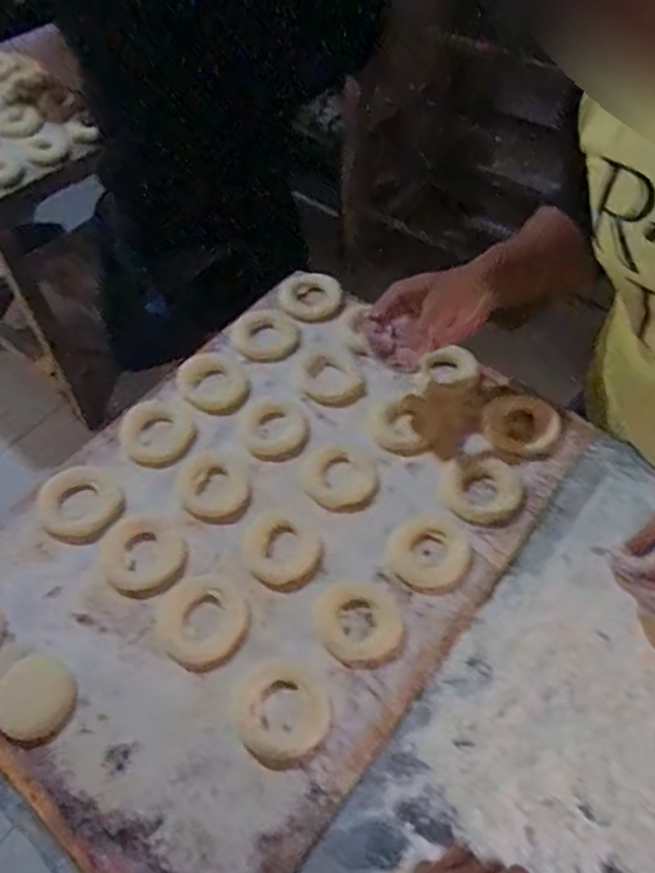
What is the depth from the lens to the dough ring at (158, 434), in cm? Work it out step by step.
Edge pixels: (118, 434), (196, 434)
Real size parallel to the image plane ≈ 8.4 cm
Size in the image = 196 - 118 = 78 px
Focal length ≈ 640 px
Distance from the camera = focal length · real size / size in the image = 640 · 8.4 / 78 = 68.9 cm
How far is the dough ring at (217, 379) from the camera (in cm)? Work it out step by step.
Edge pixels: (176, 383), (249, 383)
Real size parallel to the image plane ≈ 8.2 cm
Size in the image = 249 - 176 = 73 px
Distance from the camera = focal length · real size / size in the image = 640 · 8.2 / 73 = 71.9 cm
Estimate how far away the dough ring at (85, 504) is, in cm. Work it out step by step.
Edge pixels: (36, 504), (125, 504)
Real size parallel to the image plane ≈ 8.9 cm
Size in the image = 125 - 36 = 89 px
Distance from the camera = focal length · real size / size in the image = 640 · 8.9 / 89 = 64.0 cm
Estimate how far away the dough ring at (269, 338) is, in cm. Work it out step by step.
Edge pixels: (229, 335), (300, 335)
Real size parallel to the image plane ≈ 8.5 cm
Size in the image = 300 - 229 = 71 px
Distance from the camera = focal length · real size / size in the image = 640 · 8.5 / 71 = 76.6 cm
